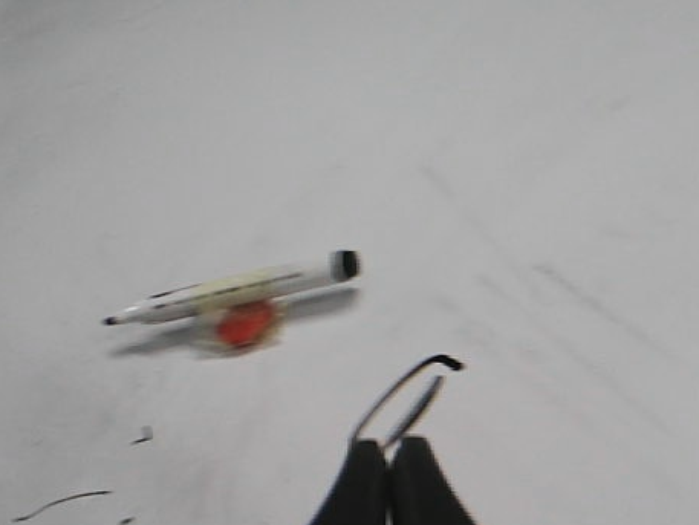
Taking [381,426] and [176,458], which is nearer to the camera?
[381,426]

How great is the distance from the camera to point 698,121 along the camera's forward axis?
334mm

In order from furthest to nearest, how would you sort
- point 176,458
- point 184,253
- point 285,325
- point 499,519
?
point 184,253 > point 285,325 > point 176,458 > point 499,519

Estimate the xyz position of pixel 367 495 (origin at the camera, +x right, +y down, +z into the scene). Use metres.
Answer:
(0.002, 0.029, 0.091)

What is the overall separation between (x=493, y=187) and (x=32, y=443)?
0.259 metres

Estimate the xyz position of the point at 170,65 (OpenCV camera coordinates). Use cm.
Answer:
(-13.6, -15.0, 58.9)

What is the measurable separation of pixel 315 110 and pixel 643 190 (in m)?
0.217

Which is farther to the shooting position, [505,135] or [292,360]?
[505,135]

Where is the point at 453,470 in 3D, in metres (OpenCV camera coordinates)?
(0.039, 0.078, 0.277)

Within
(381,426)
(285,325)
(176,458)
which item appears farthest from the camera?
(285,325)

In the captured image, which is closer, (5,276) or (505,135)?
(505,135)

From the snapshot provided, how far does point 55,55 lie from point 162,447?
473 mm

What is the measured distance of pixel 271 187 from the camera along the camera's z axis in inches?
17.22

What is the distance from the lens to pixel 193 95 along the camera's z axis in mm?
543

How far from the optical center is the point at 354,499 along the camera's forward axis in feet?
0.297

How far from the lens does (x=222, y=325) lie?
1.215ft

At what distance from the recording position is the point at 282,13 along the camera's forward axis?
56.5 cm

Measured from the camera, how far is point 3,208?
555 millimetres

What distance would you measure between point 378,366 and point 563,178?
12.4cm

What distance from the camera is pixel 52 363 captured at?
1.370 ft

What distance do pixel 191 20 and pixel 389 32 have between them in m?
0.210

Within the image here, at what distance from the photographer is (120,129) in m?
0.557

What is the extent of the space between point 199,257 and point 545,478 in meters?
0.237
